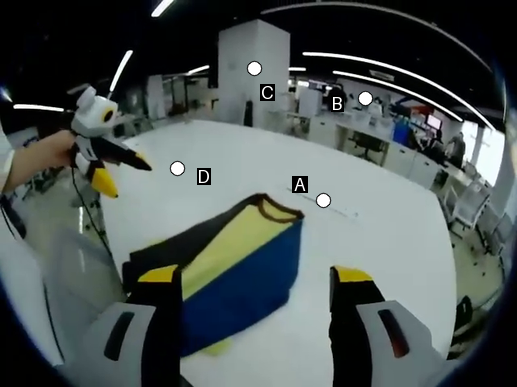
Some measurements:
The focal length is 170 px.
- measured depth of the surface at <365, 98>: 493.5 cm
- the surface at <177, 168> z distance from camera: 72.9 cm
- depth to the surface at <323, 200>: 53.7 cm
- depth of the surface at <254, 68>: 234.4 cm
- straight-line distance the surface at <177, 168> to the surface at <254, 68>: 259.3 cm
